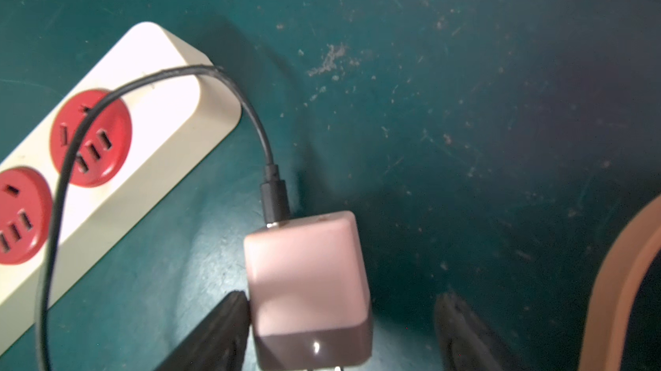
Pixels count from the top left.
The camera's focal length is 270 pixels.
For alignment with the pink cube-shaped plug adapter near 306,286, is a left correction of the hand required?
yes
Measure how far the pink cube-shaped plug adapter near 306,286 sits above or below the gripper's centerline in the wrist view.
17 millimetres up
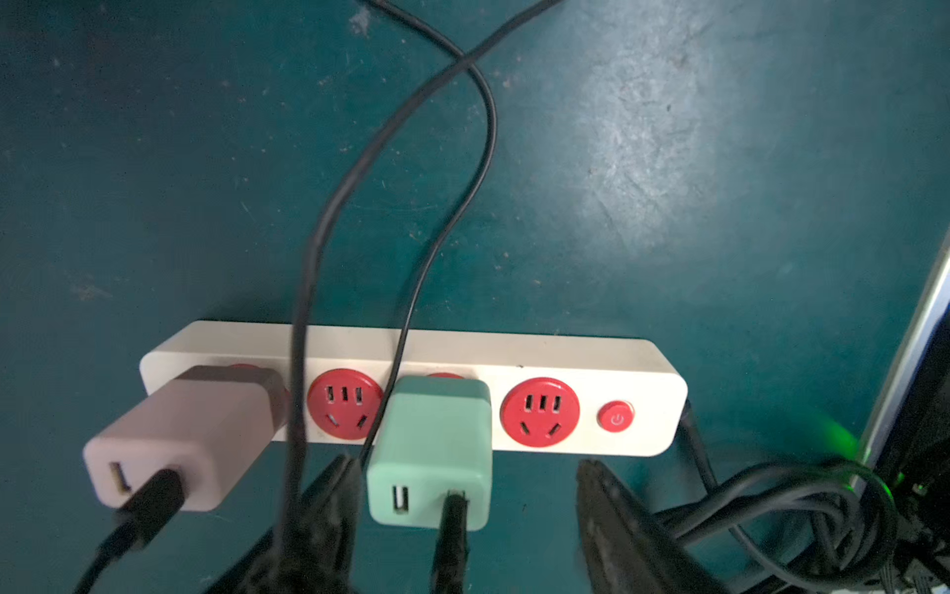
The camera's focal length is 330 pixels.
For alignment with the cream power strip, is a left correction of the hand required?
no
